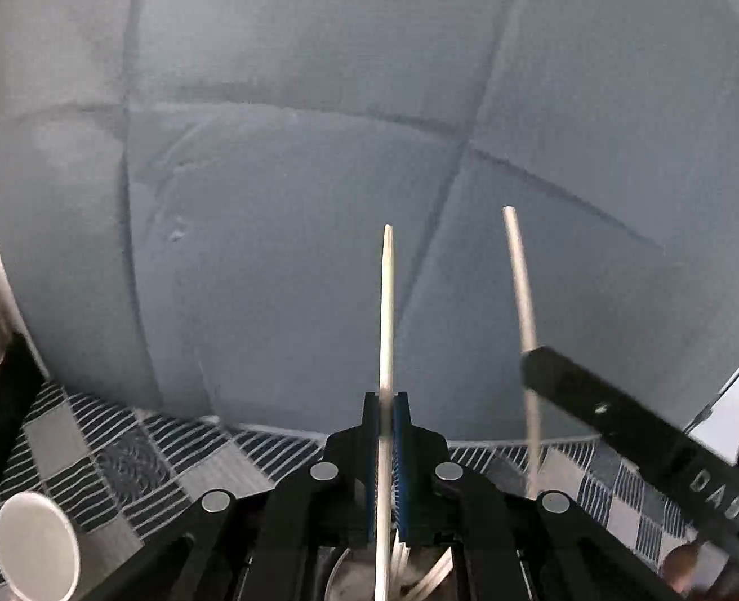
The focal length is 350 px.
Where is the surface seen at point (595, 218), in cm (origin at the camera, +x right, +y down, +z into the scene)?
(16.0, -6.1, 20.6)

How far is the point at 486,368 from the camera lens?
0.299 meters

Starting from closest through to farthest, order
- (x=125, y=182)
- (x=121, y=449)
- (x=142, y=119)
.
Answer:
(x=142, y=119) → (x=125, y=182) → (x=121, y=449)

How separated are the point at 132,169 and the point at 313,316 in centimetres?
16.4

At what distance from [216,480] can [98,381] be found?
0.170 meters

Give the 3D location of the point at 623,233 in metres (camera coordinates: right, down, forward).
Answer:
(0.195, -0.055, 0.213)

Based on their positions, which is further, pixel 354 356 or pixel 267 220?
pixel 354 356

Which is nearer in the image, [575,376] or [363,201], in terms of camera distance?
[575,376]

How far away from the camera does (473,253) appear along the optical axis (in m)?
0.222

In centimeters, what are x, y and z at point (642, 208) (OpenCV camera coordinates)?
(20.8, -7.5, 19.9)

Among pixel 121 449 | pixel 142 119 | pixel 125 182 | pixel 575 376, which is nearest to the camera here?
pixel 575 376

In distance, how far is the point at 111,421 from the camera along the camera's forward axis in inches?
11.25

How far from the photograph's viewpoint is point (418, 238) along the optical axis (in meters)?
0.213

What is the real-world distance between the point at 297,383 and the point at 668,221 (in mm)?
357

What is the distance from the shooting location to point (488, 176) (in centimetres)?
18.8

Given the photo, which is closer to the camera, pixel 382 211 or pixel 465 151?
pixel 465 151

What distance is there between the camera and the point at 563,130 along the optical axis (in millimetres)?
169

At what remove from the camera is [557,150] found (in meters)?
0.177

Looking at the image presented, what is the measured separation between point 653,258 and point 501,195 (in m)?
0.173

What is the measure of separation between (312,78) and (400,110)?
0.162 feet

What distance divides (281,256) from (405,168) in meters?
0.094

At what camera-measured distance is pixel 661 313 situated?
273 mm

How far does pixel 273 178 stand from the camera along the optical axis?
18.4 centimetres
